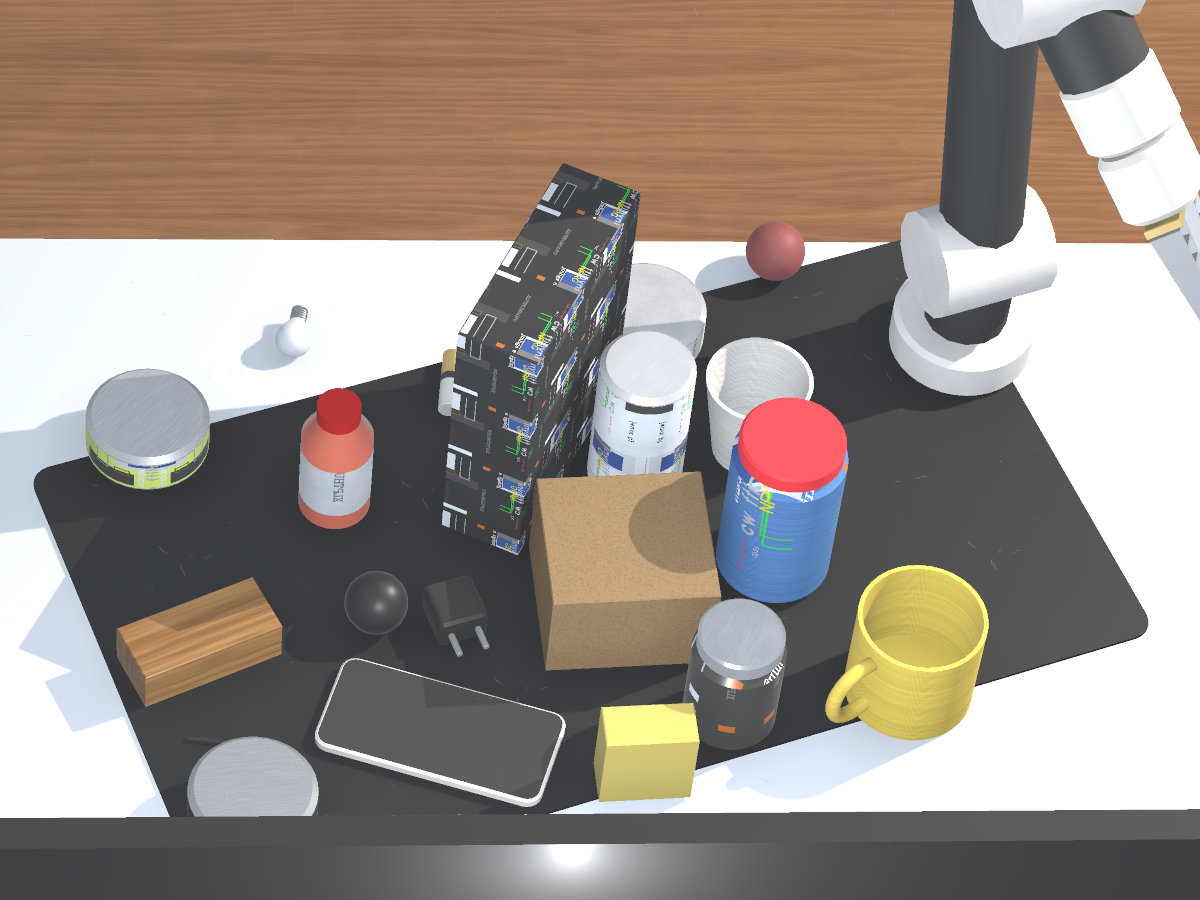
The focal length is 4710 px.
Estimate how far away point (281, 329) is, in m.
3.31
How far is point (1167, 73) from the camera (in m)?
4.59
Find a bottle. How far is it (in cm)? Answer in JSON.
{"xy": [336, 461], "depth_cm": 317.4}
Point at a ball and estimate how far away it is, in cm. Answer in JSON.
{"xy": [775, 250], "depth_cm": 336.8}
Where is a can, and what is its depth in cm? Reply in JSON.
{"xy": [147, 429], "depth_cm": 322.8}
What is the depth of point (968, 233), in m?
3.25
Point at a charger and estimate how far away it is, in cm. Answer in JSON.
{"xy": [455, 612], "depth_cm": 316.5}
